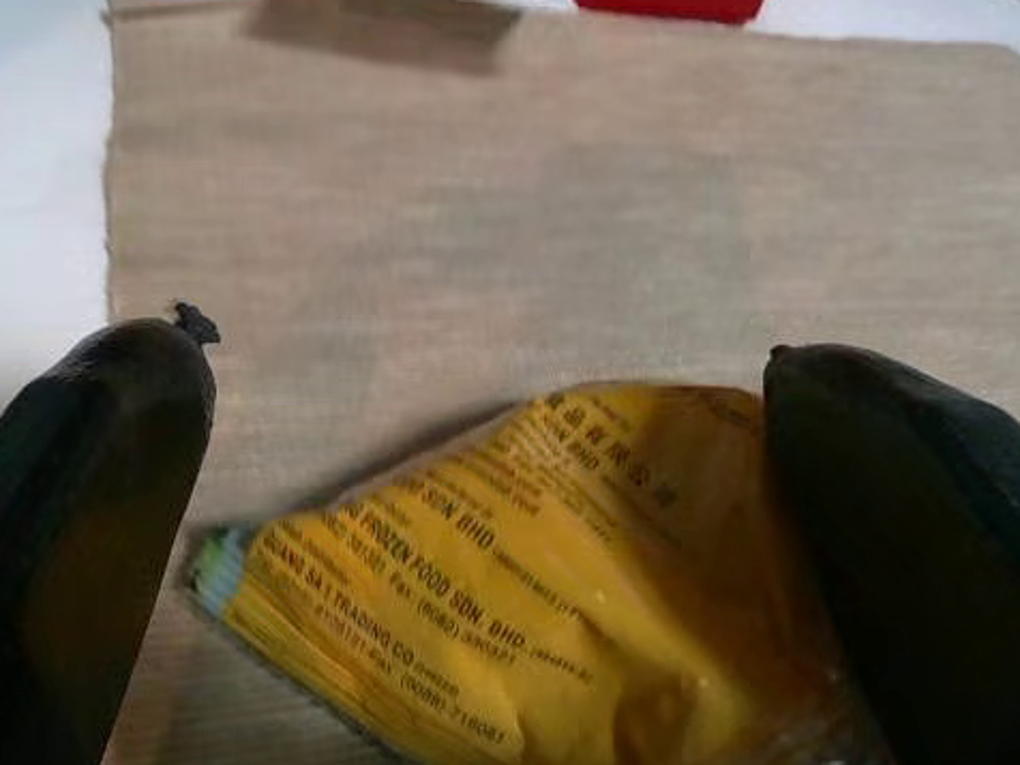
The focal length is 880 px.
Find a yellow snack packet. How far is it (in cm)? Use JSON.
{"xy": [579, 624], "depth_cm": 9.2}
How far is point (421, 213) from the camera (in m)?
0.204
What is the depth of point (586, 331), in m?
0.185
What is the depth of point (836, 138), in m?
0.265
